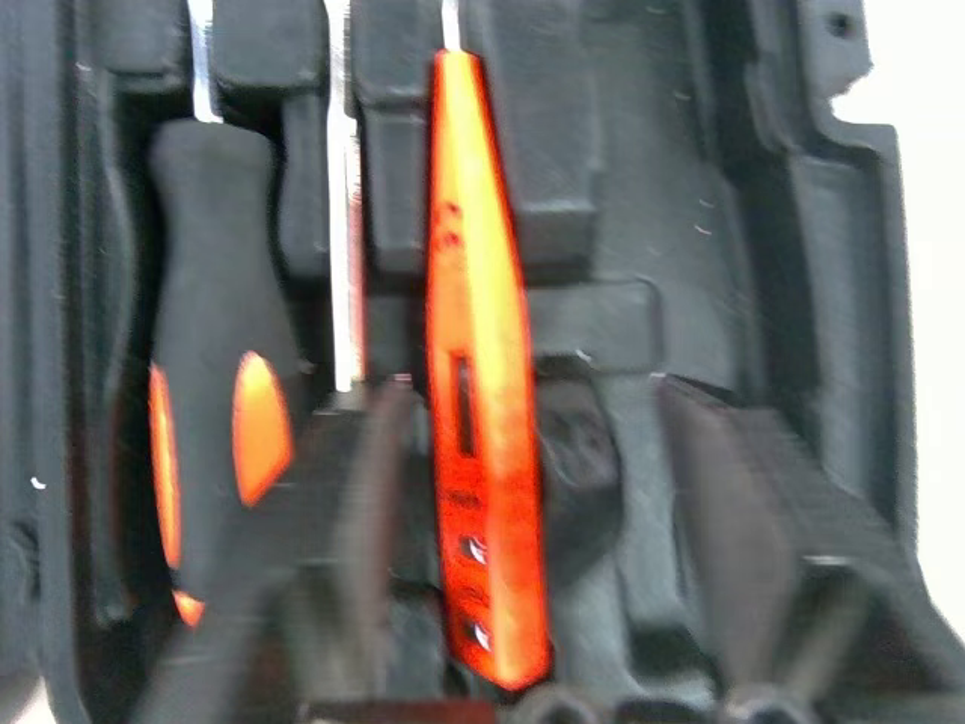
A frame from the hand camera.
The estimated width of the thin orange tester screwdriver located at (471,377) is 2 centimetres.
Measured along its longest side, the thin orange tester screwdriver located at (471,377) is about 11 centimetres.
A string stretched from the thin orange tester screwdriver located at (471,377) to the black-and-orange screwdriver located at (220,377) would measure 4 centimetres.
